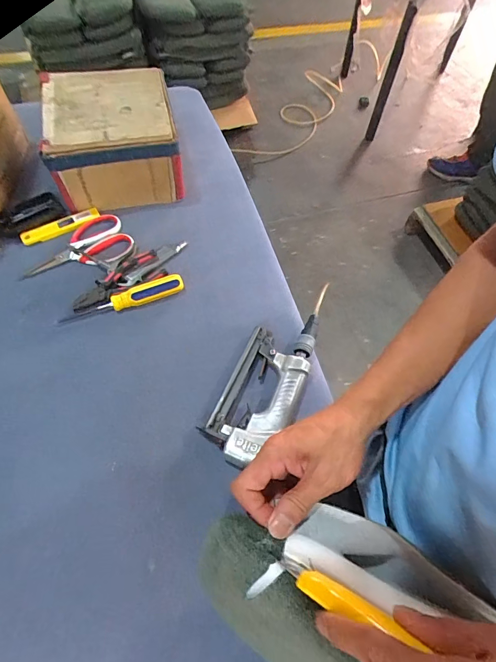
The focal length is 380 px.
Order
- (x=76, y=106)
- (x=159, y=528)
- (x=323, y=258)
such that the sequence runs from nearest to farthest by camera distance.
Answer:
(x=159, y=528), (x=76, y=106), (x=323, y=258)

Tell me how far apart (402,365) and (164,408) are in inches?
12.96

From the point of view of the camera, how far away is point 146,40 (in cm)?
163.8

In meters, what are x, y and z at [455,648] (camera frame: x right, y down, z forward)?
(0.115, 0.177, 0.209)

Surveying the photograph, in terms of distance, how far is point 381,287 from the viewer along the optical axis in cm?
156.8

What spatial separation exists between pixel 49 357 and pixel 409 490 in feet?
1.638

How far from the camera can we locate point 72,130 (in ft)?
2.026

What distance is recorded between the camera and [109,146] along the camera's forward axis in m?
0.601

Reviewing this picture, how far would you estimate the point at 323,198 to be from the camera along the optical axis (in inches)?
70.82

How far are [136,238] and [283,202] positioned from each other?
1216 mm

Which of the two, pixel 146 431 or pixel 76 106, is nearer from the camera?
pixel 146 431

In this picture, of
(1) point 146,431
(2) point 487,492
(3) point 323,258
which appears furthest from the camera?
(3) point 323,258

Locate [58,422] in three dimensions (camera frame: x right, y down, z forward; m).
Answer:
(-0.258, 0.125, 0.513)

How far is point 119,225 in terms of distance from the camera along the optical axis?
0.669 m

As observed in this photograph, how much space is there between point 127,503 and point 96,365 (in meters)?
0.193

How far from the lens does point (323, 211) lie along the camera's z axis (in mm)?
1761

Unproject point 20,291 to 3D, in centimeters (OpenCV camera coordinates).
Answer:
(-37.2, -6.4, 61.5)

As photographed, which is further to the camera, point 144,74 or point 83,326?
point 144,74

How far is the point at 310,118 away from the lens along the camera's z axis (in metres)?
2.324

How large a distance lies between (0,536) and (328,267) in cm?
142.1

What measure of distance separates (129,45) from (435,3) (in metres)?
1.178

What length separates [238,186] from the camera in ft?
2.483
